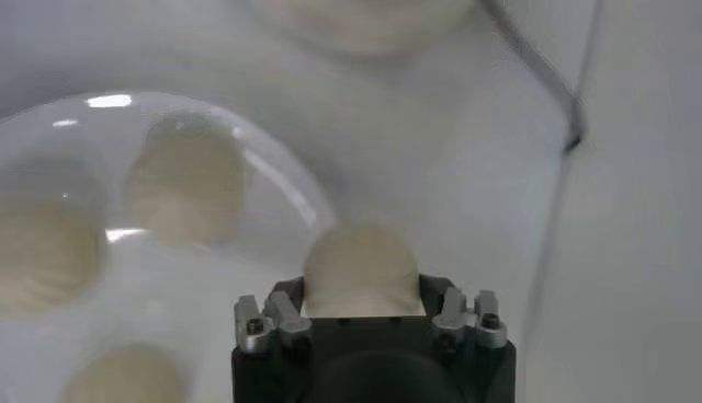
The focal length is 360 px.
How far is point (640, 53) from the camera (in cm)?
43.8
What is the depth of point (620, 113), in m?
0.430
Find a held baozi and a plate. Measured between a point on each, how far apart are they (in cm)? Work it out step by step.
Held baozi: pixel (361, 269), depth ~ 23.3 cm
Plate: pixel (287, 191), depth ~ 31.0 cm
Offset in the image plane ~ 8.2 cm
Depth offset = 31.0 - 23.3 = 7.7 cm
Distance = sqrt(offset in the image plane**2 + depth offset**2) = sqrt(8.2**2 + 7.7**2) = 11.2 cm
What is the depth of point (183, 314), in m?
0.295
